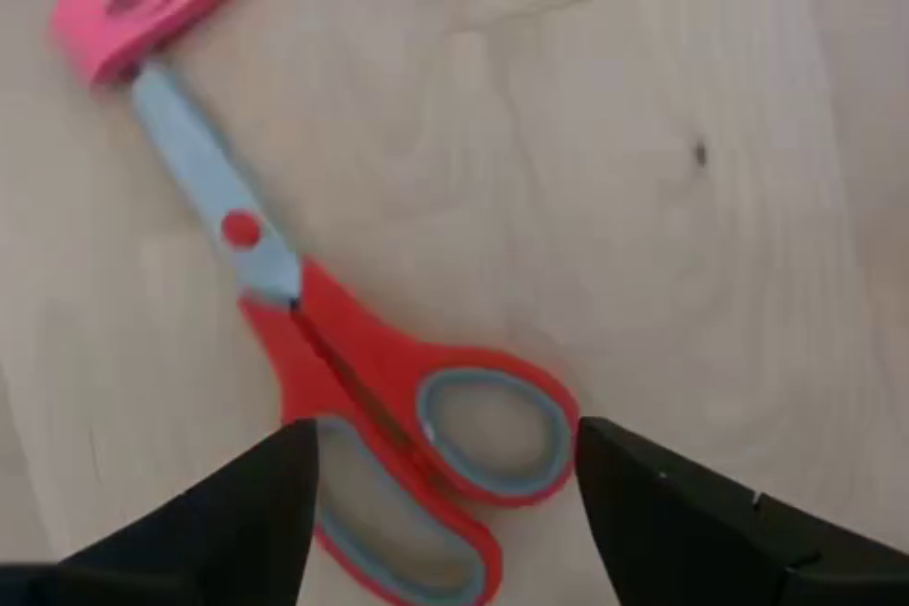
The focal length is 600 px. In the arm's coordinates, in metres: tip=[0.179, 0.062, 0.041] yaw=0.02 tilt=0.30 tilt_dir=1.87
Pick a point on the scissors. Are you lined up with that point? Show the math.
Scissors: pixel (361, 374)
Spot straight below the gripper: (442, 395)
Gap right in the image ≈ -0.021 m
Gap up in the image ≈ 0.005 m
Image right, in the arm's axes = (cos(yaw), sin(yaw)) = (cos(0.02), sin(0.02)) = (1.000, 0.020)
Image up, in the arm's axes = (-sin(yaw), cos(yaw)) = (-0.020, 1.000)
Move = gap right · image right + gap up · image up = -0.021 · (1.000, 0.020) + 0.005 · (-0.020, 1.000) = (-0.021, 0.005) m
Goal = tip + move = (0.179, 0.062) + (-0.021, 0.005) = (0.158, 0.067) m
Distance to move = √((-0.021)² + 0.005²) = 0.022 m
Lined up (within 0.02 m)? 0.022 ≥ 0.02, so no
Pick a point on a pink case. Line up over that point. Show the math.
Pink case: pixel (110, 30)
Spot straight below the gripper: (442, 395)
Gap right in the image ≈ -0.084 m
Gap up in the image ≈ 0.091 m
Image right, in the arm's axes = (cos(yaw), sin(yaw)) = (cos(0.02), sin(0.02)) = (1.000, 0.020)
Image up, in the arm's axes = (-sin(yaw), cos(yaw)) = (-0.020, 1.000)
Move = gap right · image right + gap up · image up = -0.084 · (1.000, 0.020) + 0.091 · (-0.020, 1.000) = (-0.086, 0.089) m
Goal = tip + move = (0.179, 0.062) + (-0.086, 0.089) = (0.093, 0.151) m
Distance to move = √((-0.086)² + 0.089²) = 0.124 m
Lined up before moving (within 0.02 m)? 0.124 ≥ 0.02, so no
